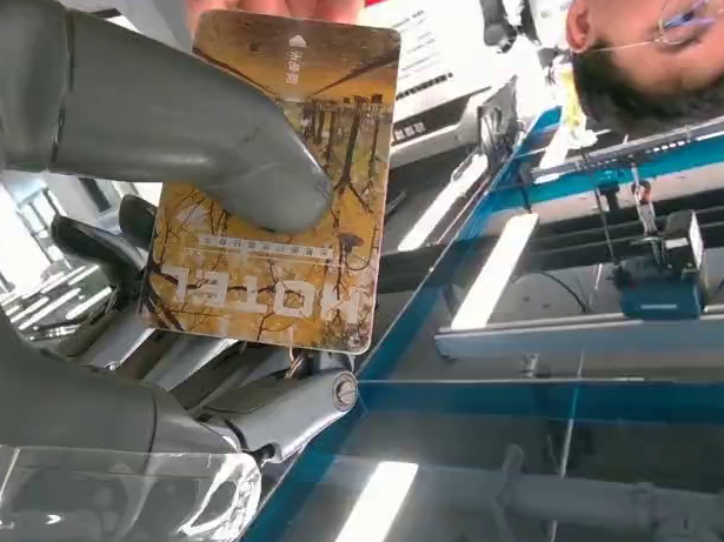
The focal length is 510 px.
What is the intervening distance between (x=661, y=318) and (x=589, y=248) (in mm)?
1432

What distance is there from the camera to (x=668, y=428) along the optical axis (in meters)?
2.143

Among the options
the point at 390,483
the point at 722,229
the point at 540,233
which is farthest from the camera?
the point at 540,233

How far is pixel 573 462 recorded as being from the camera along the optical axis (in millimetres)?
2176

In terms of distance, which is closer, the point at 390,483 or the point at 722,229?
the point at 390,483

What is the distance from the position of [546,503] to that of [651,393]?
58.9cm

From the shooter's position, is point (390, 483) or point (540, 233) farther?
point (540, 233)

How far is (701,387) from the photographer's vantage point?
76.36 inches

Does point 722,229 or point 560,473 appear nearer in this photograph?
point 560,473

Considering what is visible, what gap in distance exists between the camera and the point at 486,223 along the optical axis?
4.525 meters

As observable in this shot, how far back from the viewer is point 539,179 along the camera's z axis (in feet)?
15.058

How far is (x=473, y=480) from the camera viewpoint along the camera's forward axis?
226.1cm

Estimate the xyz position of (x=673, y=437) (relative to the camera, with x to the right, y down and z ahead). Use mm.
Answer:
(1223, 662, 2102)

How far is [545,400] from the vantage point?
7.455ft

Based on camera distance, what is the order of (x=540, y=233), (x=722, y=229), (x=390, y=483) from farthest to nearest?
(x=540, y=233)
(x=722, y=229)
(x=390, y=483)

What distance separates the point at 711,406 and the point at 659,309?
38.0 centimetres

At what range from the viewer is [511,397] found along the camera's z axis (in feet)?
7.707

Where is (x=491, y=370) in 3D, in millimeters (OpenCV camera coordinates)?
(671, 528, 2738)

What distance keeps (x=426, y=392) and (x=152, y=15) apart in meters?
2.012

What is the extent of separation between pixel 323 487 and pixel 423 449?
0.527 metres

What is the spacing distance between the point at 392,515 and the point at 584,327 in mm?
1234

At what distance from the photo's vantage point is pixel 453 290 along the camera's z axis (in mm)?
3876

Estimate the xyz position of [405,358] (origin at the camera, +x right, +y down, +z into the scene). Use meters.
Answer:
(0.255, 0.533, 3.130)
